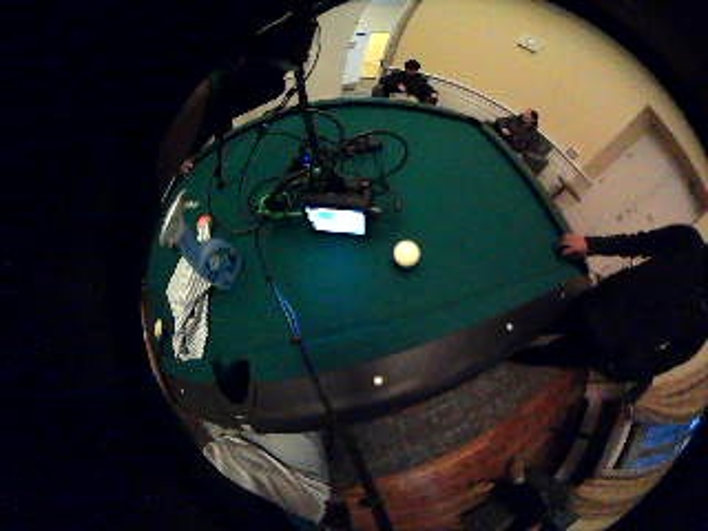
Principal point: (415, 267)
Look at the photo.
As far as I can tell, the surface at (436, 226) is 0.434 m from the camera.
Measured from the camera, the closer of the surface at (403, 372) and the surface at (487, 149) is the surface at (403, 372).
Seen from the camera, the surface at (434, 116) lies at a depth of 0.786 m.
From the viewpoint of this photo, the surface at (414, 275) is 0.368 m away.
Of the surface at (397, 328) and the surface at (538, 251), the lower depth value goes to the surface at (397, 328).
A straight line from the surface at (434, 116) to the surface at (403, 372) would be 1.162 m long.
From the surface at (414, 275) to the surface at (487, 149) it is 0.824 m.
